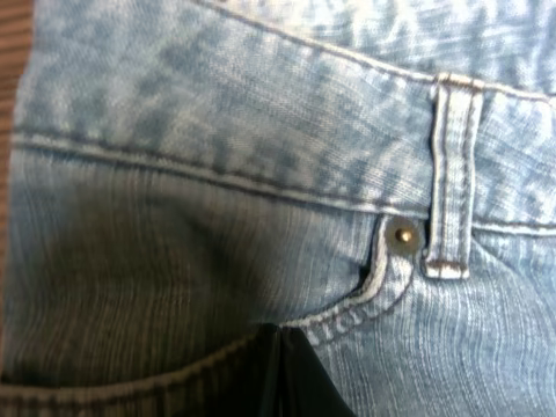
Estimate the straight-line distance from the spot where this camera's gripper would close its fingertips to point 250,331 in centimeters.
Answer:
1.0

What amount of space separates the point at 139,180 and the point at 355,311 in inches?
2.72

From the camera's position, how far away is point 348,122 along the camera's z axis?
11.1cm

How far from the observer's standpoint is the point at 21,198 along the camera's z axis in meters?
0.098

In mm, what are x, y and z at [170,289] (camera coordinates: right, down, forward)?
(-29, 21, 101)

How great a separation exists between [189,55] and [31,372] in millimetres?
93

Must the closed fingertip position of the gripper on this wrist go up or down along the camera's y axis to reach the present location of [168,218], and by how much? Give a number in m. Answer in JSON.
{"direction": "up", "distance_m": 0.031}

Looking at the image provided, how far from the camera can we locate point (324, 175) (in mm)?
109

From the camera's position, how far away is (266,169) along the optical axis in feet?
0.351

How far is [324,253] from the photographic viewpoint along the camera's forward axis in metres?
0.106

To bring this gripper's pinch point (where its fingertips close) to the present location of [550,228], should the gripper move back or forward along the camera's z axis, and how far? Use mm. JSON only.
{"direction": "forward", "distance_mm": 19}

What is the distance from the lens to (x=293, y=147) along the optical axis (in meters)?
0.108

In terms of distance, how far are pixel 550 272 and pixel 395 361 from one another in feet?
0.186

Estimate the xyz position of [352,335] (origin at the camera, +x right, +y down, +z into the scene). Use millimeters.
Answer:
(21, 35, 104)

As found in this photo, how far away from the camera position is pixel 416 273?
108 millimetres

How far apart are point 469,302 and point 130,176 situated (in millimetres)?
102

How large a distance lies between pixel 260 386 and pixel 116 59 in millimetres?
92

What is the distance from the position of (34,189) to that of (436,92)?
11.8 centimetres

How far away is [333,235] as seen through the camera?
0.351ft

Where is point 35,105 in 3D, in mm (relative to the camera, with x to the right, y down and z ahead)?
(-64, -27, 100)

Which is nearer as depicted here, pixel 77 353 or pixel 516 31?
pixel 77 353

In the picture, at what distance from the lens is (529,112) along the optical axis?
0.117 metres

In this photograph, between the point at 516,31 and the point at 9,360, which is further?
the point at 516,31

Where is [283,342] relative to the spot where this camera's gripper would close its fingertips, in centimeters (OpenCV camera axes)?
(0.1, -0.4, -1.1)
